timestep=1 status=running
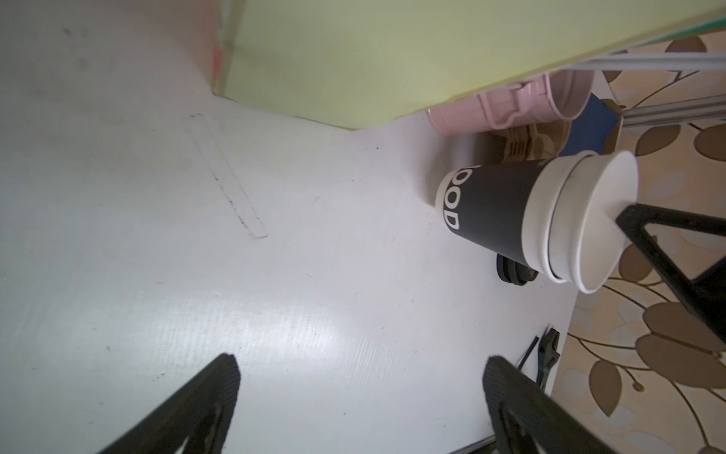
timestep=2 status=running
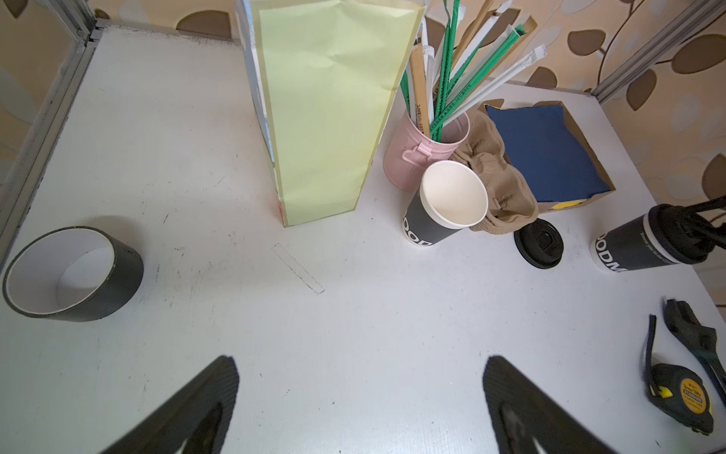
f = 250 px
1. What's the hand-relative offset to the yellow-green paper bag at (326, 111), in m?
left: 0.026 m, up: 0.075 m, forward: 0.160 m
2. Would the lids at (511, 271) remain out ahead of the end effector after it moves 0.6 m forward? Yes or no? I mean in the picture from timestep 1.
no
